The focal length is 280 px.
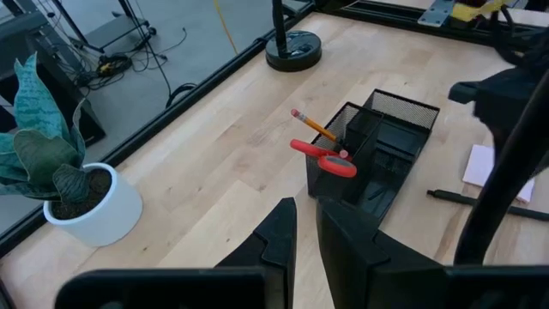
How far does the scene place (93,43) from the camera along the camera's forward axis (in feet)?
8.23

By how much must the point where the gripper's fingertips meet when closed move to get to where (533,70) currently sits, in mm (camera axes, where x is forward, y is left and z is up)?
(142, -225, 98)

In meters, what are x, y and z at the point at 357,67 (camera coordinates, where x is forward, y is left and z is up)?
(0.582, -0.169, 0.189)

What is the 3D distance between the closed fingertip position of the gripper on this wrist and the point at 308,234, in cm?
27.3

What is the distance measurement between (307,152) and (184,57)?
2.46m

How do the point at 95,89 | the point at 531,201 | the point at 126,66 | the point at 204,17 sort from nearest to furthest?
the point at 531,201
the point at 95,89
the point at 126,66
the point at 204,17

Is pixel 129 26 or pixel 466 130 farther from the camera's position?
pixel 129 26

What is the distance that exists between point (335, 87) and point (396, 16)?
0.29 metres

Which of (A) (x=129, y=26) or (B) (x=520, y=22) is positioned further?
(A) (x=129, y=26)

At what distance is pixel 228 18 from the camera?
109.13 inches

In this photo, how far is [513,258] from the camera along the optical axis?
317mm

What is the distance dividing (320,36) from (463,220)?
517 mm

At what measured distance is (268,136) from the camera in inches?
19.23

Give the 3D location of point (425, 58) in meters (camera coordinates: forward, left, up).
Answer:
(0.570, -0.307, 0.204)

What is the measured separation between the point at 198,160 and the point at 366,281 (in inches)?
17.47

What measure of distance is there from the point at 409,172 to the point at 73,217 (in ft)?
1.50

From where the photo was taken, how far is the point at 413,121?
44.7cm

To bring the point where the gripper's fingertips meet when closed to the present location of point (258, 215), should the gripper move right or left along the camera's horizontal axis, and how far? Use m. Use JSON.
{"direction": "left", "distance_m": 0.036}

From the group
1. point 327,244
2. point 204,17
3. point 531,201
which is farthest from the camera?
point 204,17

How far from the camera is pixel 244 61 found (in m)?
0.64

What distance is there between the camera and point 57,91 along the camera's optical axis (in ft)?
5.08

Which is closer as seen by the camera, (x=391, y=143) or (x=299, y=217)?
(x=299, y=217)

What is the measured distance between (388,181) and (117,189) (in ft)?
1.23

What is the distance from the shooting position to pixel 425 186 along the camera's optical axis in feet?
1.27

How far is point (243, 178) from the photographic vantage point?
44.0 cm

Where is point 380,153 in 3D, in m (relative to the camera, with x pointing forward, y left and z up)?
(0.398, -0.149, 0.006)

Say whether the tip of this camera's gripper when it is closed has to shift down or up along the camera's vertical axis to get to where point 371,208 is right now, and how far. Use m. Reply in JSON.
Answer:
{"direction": "down", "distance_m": 0.050}
